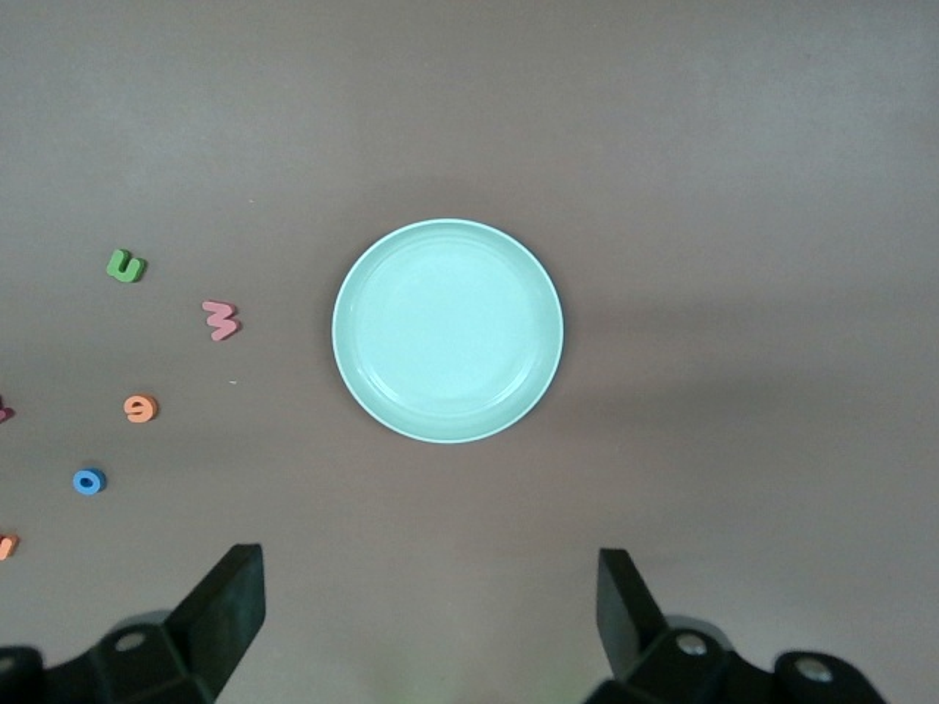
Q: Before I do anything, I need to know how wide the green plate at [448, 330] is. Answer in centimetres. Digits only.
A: 20.1
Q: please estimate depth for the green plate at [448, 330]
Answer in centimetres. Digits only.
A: 51.0
